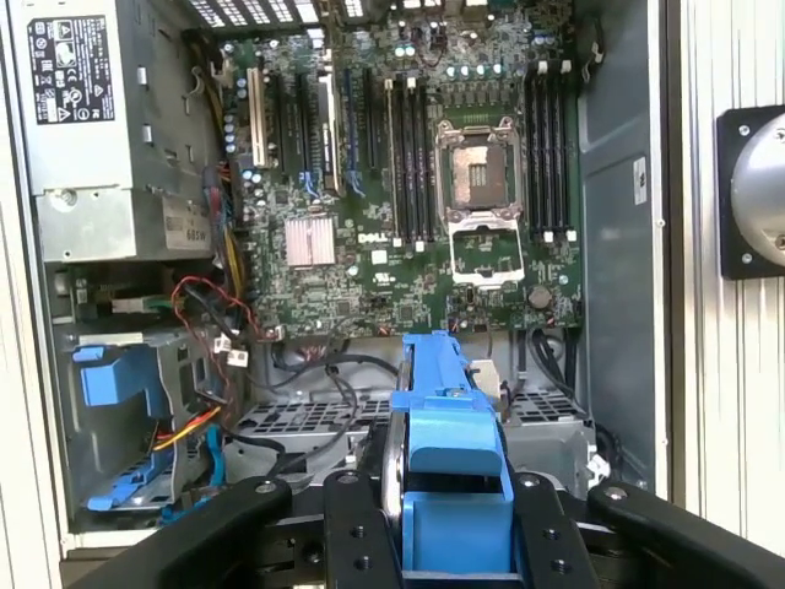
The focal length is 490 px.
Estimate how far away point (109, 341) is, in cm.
32.3
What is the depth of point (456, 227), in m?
0.440
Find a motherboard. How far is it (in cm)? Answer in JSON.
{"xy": [401, 147], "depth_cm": 44.3}
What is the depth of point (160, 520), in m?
0.328
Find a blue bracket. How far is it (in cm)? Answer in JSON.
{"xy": [456, 533], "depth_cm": 10.0}
